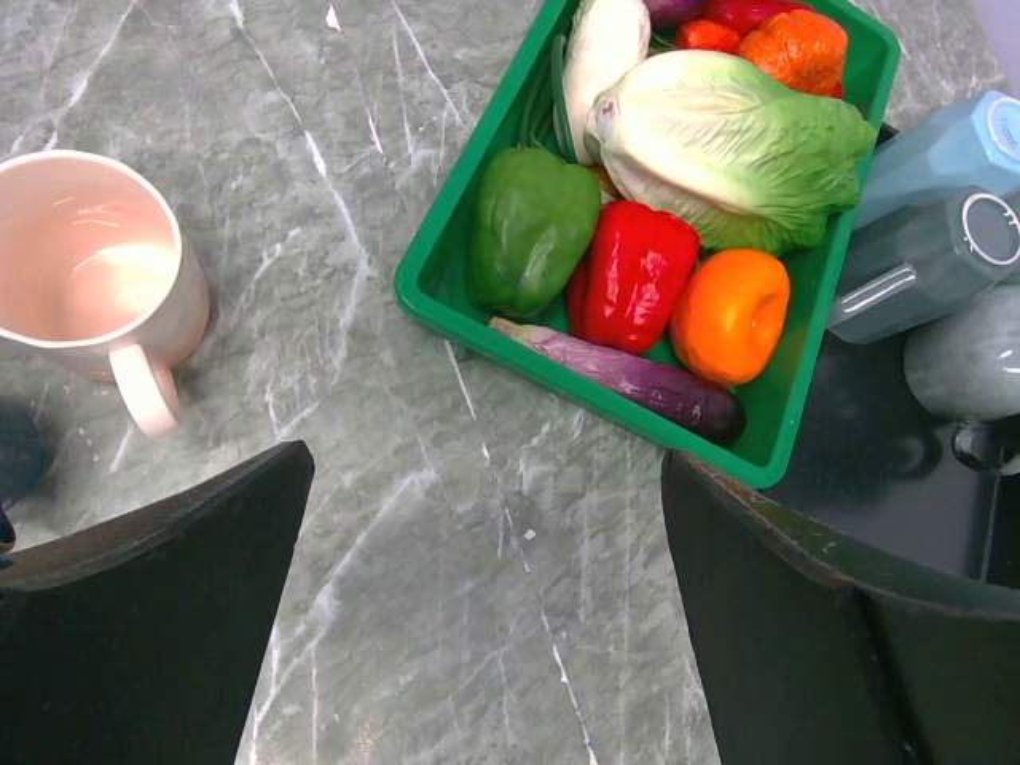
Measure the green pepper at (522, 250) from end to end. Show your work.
True size ≈ 9.2 cm
Edge pixels: (502, 313), (554, 156)
Size in pixels = sqrt((554 - 502)^2 + (313 - 156)^2) = 165 px
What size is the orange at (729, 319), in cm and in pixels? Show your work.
True size ≈ 8.2 cm
Edge pixels: (703, 377), (760, 252)
Size in pixels = sqrt((760 - 703)^2 + (377 - 252)^2) = 137 px
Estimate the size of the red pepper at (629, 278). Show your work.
True size ≈ 8.3 cm
Edge pixels: (600, 344), (660, 212)
Size in pixels = sqrt((660 - 600)^2 + (344 - 212)^2) = 145 px
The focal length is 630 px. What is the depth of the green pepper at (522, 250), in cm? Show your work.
Distance = focal length * true size / size in pixels = 630 * 9.2 / 165 = 35.1 cm
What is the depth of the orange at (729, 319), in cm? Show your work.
Distance = focal length * true size / size in pixels = 630 * 8.2 / 137 = 37.7 cm
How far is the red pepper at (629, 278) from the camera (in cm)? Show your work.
Distance = focal length * true size / size in pixels = 630 * 8.3 / 145 = 36.1 cm
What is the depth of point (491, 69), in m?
0.434
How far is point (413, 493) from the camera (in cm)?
36.1
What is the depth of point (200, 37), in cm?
38.3
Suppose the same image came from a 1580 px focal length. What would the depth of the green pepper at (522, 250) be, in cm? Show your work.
Distance = focal length * true size / size in pixels = 1580 * 9.2 / 165 = 88.1 cm
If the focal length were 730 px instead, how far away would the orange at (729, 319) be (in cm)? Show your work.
Distance = focal length * true size / size in pixels = 730 * 8.2 / 137 = 43.7 cm
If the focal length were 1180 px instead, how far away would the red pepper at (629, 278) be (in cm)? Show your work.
Distance = focal length * true size / size in pixels = 1180 * 8.3 / 145 = 67.5 cm
